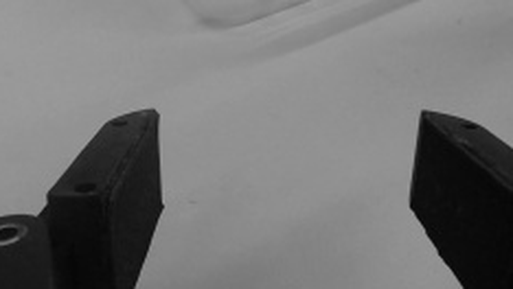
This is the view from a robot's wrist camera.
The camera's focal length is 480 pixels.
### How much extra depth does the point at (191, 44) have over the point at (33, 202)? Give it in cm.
6.2 centimeters

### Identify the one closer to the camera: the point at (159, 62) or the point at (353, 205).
The point at (353, 205)

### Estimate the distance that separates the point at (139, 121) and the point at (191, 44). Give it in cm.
15.7 centimeters

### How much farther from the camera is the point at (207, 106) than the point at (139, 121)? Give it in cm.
12.4 centimeters

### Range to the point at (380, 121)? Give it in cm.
21.7 centimeters

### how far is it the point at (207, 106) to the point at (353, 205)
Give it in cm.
7.8 centimeters

